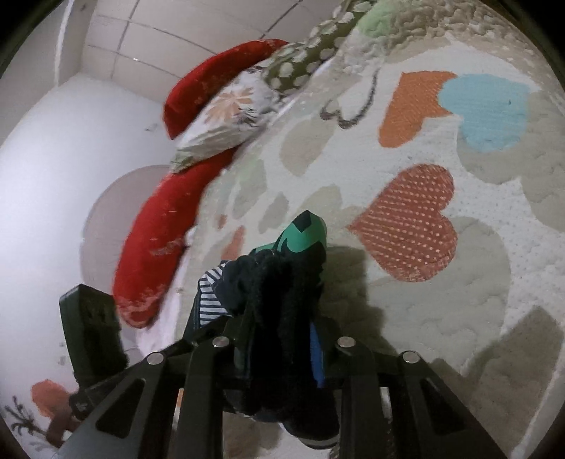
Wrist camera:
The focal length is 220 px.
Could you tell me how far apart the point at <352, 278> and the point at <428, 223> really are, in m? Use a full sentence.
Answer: In the real scene, the point at <352, 278> and the point at <428, 223> are separated by 0.073 metres, point to point.
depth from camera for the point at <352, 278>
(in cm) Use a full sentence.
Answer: The camera is separated from the point at <352, 278> by 16.4 centimetres.
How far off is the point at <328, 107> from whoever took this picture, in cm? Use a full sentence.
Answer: The range from the camera to the point at <328, 107> is 27.5 centimetres.
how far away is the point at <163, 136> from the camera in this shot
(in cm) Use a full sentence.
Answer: Along the camera's viewing axis, the point at <163, 136> is 177.4 centimetres out.
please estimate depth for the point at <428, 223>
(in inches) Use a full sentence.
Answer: The camera sees the point at <428, 223> at a depth of 4.9 inches.
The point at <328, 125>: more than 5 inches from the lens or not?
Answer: Yes.
